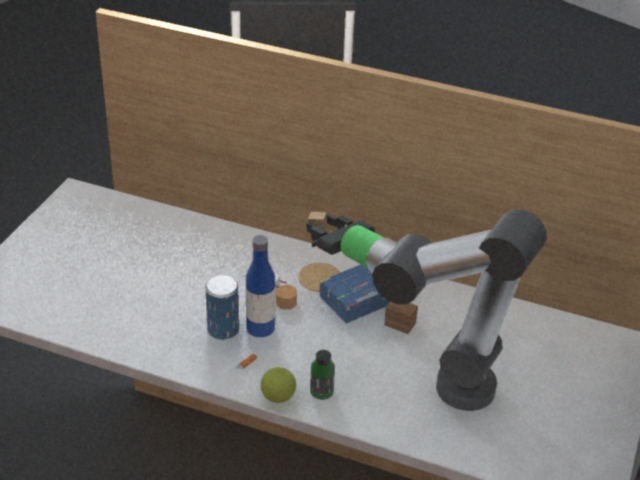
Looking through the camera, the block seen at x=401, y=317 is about 7 ft away.
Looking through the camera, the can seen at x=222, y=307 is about 7 ft away.
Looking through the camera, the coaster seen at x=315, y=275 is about 8 ft away.
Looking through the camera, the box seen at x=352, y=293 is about 8 ft away.
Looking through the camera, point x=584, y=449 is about 7 ft away.
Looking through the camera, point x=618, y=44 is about 17 ft away.
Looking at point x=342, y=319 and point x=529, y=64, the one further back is point x=529, y=64.
